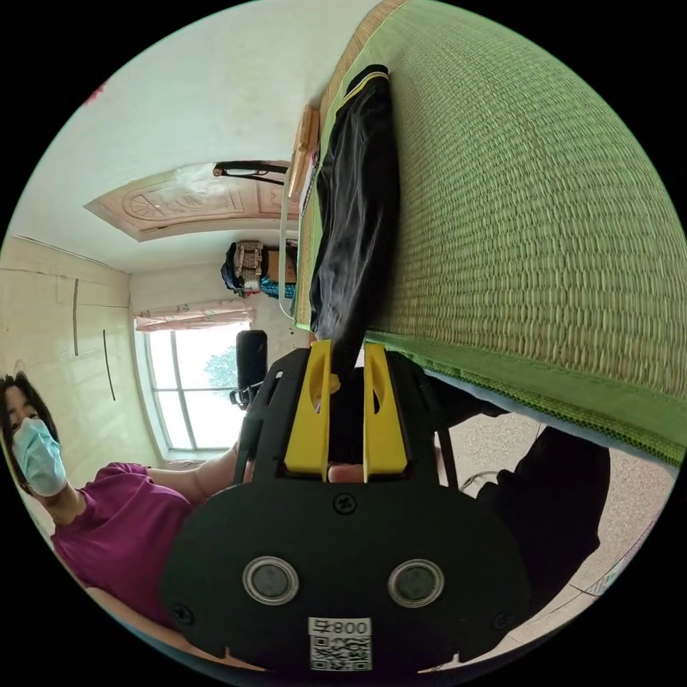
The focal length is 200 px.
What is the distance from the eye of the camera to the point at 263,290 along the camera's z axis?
254.2 centimetres

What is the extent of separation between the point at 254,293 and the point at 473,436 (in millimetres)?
3053

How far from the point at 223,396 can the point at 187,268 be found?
2.20 metres

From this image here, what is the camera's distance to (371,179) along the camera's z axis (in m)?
0.17

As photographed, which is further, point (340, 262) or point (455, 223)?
point (340, 262)

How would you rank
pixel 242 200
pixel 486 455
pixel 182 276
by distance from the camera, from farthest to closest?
pixel 182 276, pixel 242 200, pixel 486 455

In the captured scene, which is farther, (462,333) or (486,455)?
(486,455)

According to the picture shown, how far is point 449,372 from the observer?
124 millimetres

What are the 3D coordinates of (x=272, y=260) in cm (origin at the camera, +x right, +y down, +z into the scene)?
(-91.6, -105.8, 221.7)

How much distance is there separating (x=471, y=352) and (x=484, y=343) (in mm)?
10

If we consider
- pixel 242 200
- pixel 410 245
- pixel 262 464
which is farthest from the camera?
pixel 242 200

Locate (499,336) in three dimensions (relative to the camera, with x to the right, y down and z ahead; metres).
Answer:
(0.079, -0.006, 0.086)

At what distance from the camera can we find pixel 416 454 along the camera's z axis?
0.06 m

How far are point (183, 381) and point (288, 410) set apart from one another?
3.99m

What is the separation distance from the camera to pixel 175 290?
2.32m

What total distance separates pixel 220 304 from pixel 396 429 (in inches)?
126.22

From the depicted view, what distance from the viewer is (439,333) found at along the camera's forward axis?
0.431ft

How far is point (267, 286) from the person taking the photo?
228.9 cm

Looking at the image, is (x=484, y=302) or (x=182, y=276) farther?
(x=182, y=276)

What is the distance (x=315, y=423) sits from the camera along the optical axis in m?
0.07

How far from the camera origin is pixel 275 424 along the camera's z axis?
0.228ft

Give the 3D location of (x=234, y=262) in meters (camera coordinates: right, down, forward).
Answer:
(-1.259, -0.950, 1.913)

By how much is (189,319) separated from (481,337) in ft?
11.46
